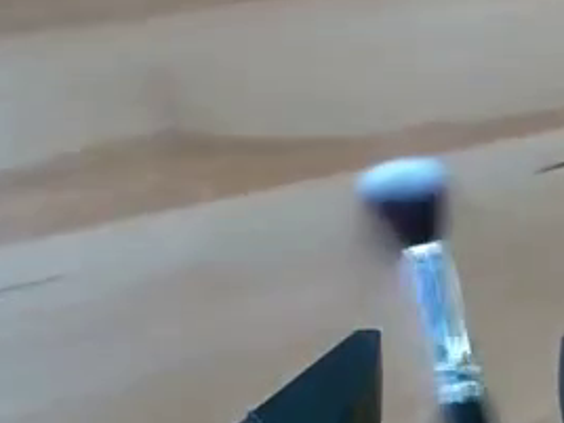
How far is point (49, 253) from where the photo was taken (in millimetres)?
198

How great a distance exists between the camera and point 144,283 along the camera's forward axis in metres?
0.20

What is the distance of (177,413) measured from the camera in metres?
0.19

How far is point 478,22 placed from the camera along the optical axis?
0.22 metres

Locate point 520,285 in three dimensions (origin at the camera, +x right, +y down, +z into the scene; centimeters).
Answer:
(7.5, 2.3, 20.4)

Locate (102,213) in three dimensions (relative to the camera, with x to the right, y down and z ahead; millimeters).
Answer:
(-48, 1, 201)

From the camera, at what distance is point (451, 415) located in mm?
193

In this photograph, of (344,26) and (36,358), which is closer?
(36,358)

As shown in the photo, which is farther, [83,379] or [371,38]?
[371,38]

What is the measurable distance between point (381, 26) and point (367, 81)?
0.064 feet

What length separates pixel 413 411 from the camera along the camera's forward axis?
19.4 centimetres

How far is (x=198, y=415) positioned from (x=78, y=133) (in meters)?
0.09

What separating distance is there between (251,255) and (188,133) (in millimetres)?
40

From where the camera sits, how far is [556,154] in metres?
0.21

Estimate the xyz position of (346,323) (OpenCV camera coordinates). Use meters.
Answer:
(0.019, 0.033, 0.199)

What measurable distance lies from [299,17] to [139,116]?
2.25 inches

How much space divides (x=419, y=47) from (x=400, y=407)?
0.372 feet

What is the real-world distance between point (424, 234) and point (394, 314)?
0.03 metres

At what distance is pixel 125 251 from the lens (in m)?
0.20

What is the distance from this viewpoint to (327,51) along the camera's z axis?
0.22 m
